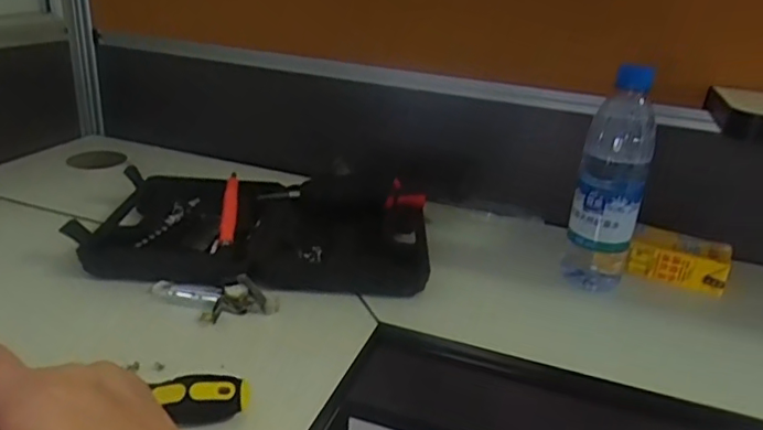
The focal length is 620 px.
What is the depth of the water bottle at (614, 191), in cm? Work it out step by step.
Edges: (640, 65), (587, 289)
Physical size ≈ 22.5 cm
Size in pixels = √((640 - 587)² + (289 - 65)²) = 230 px
Distance from the camera = focal length · physical size / size in pixels = 620 · 22.5 / 230 = 60.7 cm
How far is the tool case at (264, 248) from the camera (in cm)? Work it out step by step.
Edges: (59, 229), (429, 253)
Physical size ≈ 40.5 cm
Size in pixels = √((429 - 59)² + (253 - 229)²) = 371 px
Distance from the camera = focal length · physical size / size in pixels = 620 · 40.5 / 371 = 67.7 cm
